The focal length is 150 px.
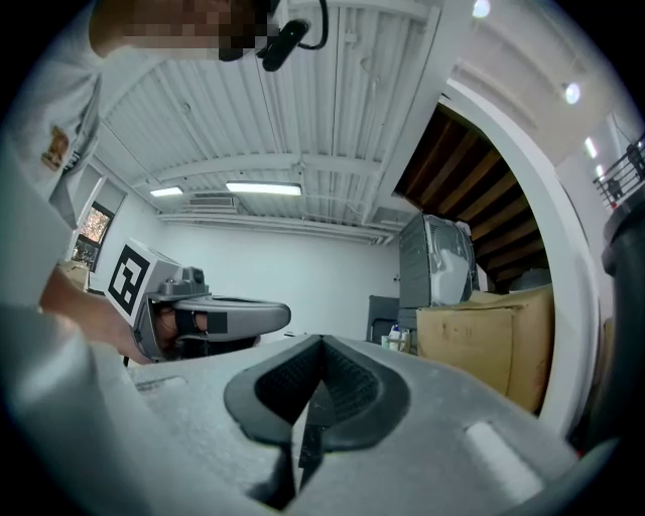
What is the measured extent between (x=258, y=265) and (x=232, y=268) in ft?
2.016

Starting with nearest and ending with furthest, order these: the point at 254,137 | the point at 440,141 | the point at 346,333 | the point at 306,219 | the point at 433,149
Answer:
the point at 440,141 < the point at 433,149 < the point at 254,137 < the point at 346,333 < the point at 306,219

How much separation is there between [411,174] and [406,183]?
0.172 metres

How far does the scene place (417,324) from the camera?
66.7cm

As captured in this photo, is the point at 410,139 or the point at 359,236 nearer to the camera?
the point at 410,139

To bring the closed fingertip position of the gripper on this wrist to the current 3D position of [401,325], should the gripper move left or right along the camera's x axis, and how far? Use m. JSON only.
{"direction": "right", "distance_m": 0.764}

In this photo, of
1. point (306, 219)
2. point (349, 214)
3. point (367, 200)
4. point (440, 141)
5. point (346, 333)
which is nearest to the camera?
point (440, 141)

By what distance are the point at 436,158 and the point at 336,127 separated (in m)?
1.187

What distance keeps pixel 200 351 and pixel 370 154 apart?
88.22 inches

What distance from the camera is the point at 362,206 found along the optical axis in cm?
262.9

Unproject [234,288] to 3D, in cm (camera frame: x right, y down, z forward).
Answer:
(-186.3, 65.9, 284.9)

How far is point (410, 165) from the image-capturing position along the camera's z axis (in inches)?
67.45

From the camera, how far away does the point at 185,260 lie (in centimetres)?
298.3

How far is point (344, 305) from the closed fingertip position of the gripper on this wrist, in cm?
287.2

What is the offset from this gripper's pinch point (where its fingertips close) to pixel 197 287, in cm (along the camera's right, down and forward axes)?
(-14.3, -1.7, 4.1)

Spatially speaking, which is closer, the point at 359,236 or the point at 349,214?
the point at 349,214

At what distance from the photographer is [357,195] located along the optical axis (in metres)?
2.420

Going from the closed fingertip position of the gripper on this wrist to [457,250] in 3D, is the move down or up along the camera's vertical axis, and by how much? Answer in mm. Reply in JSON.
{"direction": "up", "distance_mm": 110}

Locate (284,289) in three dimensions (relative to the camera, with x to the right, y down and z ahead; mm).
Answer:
(-773, 643, 2885)

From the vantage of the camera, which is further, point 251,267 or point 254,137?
point 251,267

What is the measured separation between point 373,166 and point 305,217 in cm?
175.8

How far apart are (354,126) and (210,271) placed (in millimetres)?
3747

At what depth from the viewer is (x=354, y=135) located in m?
1.474

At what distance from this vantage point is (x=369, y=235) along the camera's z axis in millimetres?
2949

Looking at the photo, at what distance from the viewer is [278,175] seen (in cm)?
219.6

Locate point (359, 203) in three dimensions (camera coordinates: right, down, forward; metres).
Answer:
(0.568, -0.874, 2.348)

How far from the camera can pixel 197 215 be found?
113.00 inches
